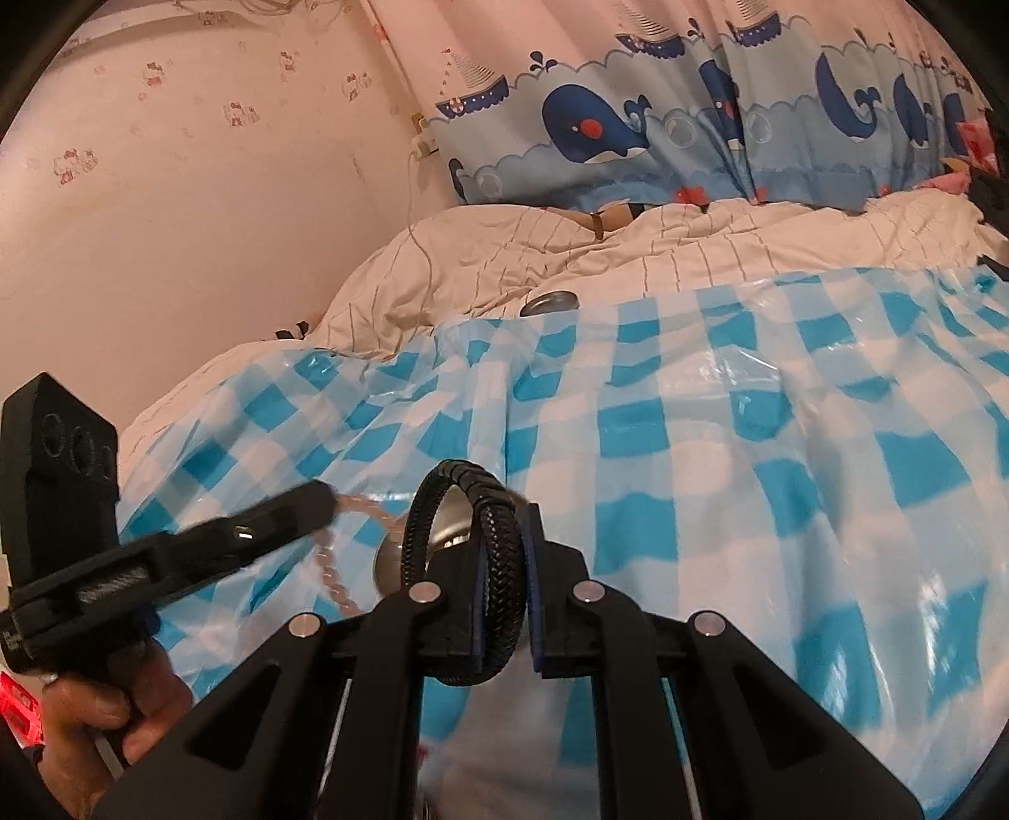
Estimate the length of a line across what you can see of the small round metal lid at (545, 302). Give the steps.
Actual size ≈ 9.4 cm
Edge pixels: (523, 306), (577, 298)
Size in the image = sqrt((577 - 523)^2 + (306 - 298)^2) = 55 px
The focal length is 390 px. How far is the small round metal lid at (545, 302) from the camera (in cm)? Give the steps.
Distance from the camera = focal length * actual size / size in the image = 390 * 9.4 / 55 = 66.7 cm
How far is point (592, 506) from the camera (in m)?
0.250
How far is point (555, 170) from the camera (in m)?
0.832
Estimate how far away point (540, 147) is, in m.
0.804
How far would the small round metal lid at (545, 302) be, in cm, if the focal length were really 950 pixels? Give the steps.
Distance from the camera = focal length * actual size / size in the image = 950 * 9.4 / 55 = 162.4 cm
